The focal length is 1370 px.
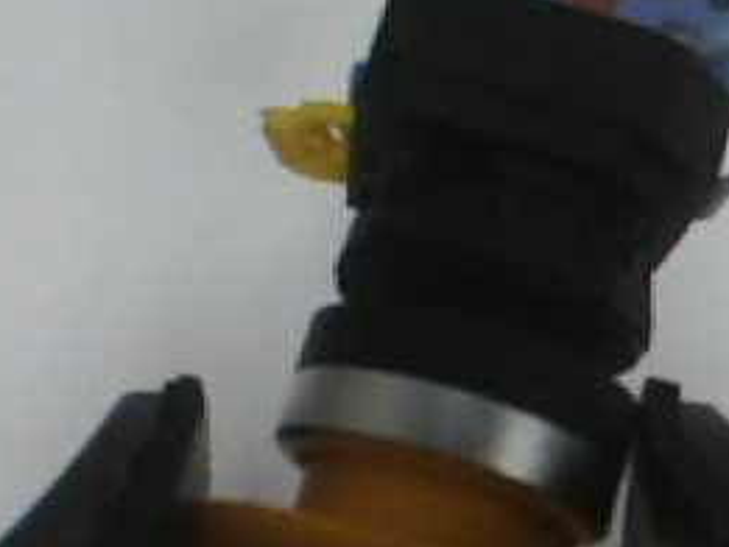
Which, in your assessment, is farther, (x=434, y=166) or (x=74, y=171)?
(x=74, y=171)

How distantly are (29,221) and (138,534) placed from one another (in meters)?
0.12

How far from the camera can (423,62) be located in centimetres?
11.4

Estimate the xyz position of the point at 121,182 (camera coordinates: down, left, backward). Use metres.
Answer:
(-0.014, 0.036, -0.206)

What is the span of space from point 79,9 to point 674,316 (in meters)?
0.10

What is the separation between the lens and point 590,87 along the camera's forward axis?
11.1cm

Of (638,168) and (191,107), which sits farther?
(191,107)

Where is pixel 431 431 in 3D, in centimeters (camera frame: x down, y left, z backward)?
(1.2, -0.5, -10.7)

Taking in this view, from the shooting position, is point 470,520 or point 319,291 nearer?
point 470,520

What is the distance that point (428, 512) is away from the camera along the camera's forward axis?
0.357ft

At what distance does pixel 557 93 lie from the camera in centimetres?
11.1

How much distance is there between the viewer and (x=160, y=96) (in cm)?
20.7

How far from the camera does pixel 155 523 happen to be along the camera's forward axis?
0.327 feet

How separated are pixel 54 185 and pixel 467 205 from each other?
108mm

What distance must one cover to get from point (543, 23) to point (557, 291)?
2.2 cm

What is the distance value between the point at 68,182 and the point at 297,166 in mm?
74

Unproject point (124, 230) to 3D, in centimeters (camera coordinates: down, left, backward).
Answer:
(-0.7, 3.6, -20.5)

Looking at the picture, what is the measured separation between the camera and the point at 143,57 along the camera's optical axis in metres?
0.21

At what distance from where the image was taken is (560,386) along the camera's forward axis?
10.9cm

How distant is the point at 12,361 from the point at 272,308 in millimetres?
38

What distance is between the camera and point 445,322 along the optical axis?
0.11 metres
